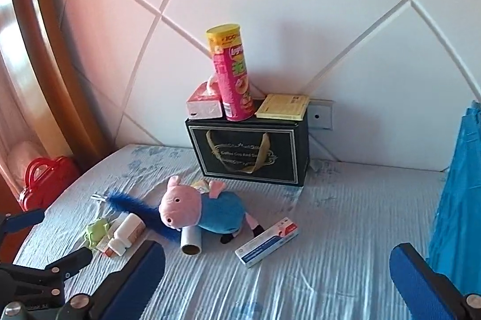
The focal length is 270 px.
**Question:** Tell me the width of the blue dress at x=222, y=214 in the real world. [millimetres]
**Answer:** The blue dress at x=222, y=214: about 90 mm.

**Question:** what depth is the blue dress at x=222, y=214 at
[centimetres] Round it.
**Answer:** That's 54 cm.

